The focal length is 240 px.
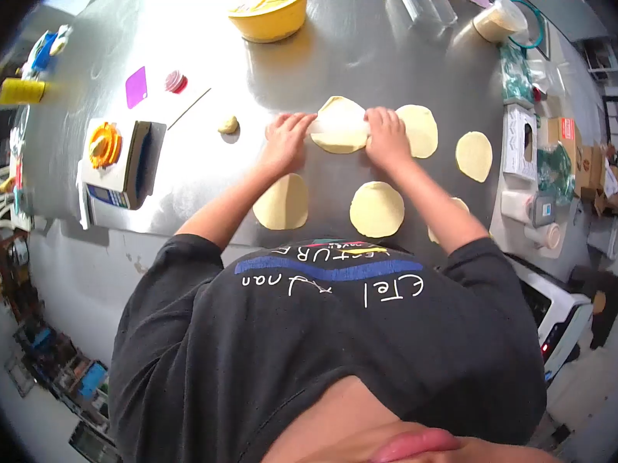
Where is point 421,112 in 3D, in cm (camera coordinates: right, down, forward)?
(23.9, -26.1, 42.6)

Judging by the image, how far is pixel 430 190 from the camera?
1.117 ft

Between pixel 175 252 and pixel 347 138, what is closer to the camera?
pixel 175 252

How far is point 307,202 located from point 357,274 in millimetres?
290

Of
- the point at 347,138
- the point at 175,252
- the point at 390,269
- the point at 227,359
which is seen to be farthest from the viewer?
the point at 347,138

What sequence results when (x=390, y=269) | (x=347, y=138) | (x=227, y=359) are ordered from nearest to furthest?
(x=227, y=359), (x=390, y=269), (x=347, y=138)

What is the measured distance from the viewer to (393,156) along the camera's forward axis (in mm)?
362

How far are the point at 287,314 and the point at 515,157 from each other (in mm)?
711

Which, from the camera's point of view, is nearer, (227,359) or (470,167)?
(227,359)

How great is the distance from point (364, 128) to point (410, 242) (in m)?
0.416

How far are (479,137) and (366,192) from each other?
332mm

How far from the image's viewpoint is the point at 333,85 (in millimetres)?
524

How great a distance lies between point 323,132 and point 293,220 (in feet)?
0.628

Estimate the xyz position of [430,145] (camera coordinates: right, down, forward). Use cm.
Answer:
(26.0, -18.8, 44.0)

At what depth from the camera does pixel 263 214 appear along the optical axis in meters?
0.491

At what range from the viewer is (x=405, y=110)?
1.401ft

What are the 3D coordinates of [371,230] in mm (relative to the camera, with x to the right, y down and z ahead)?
(134, -3, 495)

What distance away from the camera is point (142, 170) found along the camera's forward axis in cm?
45.5

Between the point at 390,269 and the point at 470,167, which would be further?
the point at 470,167

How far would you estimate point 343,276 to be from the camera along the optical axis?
22.1 cm

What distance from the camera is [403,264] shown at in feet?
0.715

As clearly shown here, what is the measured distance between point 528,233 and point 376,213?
0.607 m

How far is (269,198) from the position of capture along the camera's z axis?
19.00 inches
